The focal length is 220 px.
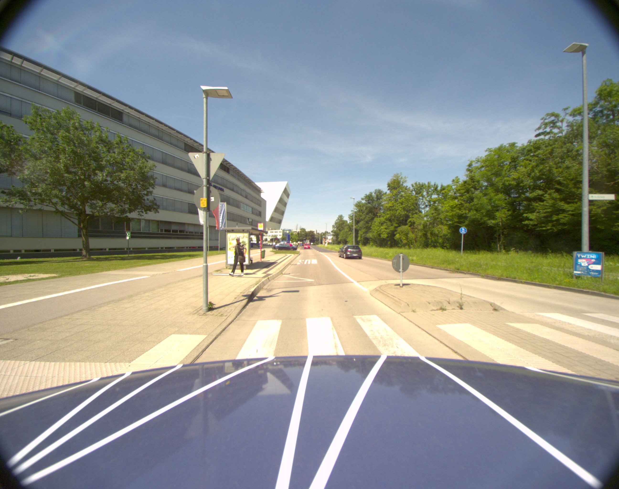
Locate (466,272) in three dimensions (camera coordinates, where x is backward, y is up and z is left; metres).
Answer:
(-12.05, -1.39, -8.63)

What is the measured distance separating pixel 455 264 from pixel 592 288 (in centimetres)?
644

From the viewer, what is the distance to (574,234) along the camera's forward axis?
1559 centimetres

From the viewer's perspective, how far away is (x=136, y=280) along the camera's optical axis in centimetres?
900

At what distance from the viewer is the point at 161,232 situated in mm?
31426

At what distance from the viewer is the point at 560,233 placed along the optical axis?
16830mm

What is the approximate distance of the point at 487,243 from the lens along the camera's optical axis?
23677 millimetres

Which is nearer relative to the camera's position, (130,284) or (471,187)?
(130,284)

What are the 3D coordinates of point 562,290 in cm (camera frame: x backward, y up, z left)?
(-755, -153, -874)

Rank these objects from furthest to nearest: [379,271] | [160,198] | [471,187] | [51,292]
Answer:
[160,198], [471,187], [379,271], [51,292]

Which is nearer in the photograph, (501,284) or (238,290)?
(238,290)

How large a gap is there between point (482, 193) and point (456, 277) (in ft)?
56.2

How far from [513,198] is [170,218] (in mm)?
41989

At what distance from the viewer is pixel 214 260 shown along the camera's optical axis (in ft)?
61.1

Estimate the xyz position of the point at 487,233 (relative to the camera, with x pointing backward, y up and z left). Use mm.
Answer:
(-23700, 1422, -19257)

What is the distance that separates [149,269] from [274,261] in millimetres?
8735

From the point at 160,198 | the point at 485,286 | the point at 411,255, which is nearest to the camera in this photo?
the point at 485,286

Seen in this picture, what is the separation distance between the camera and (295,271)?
46.2 ft

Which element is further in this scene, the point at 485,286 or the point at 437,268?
the point at 437,268

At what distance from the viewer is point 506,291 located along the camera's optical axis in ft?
25.5

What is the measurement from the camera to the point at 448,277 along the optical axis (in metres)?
11.3

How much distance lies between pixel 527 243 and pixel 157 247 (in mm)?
42911

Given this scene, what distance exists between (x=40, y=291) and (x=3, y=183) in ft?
75.8
